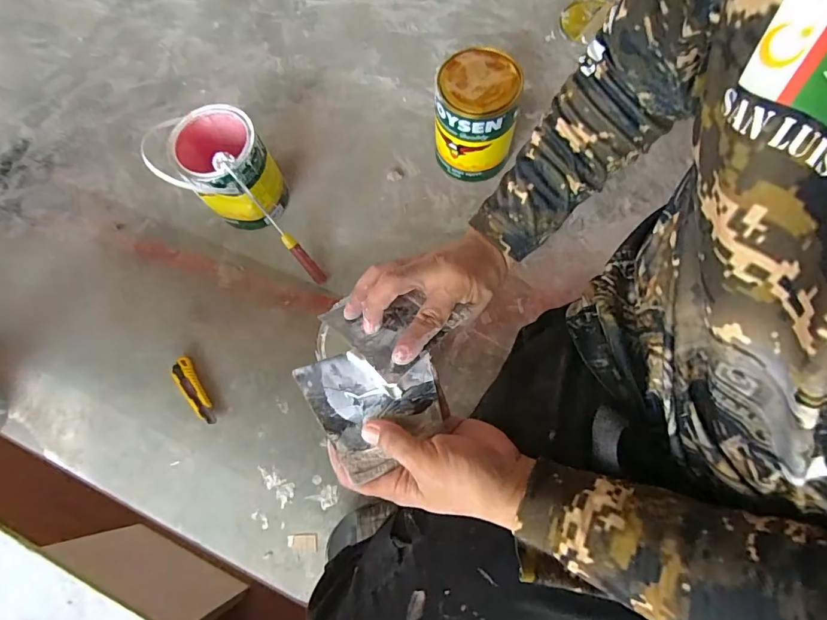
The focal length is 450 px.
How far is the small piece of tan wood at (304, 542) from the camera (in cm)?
80.7
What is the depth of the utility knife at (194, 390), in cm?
89.7
